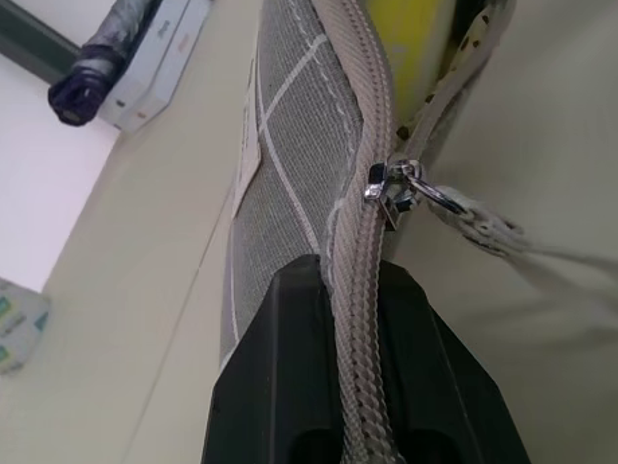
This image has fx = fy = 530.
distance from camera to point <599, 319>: 11.9 cm.
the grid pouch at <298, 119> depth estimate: 11.2 cm.
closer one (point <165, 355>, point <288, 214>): Point <288, 214>.
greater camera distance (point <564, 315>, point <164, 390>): Point <164, 390>.
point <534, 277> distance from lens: 13.5 cm.
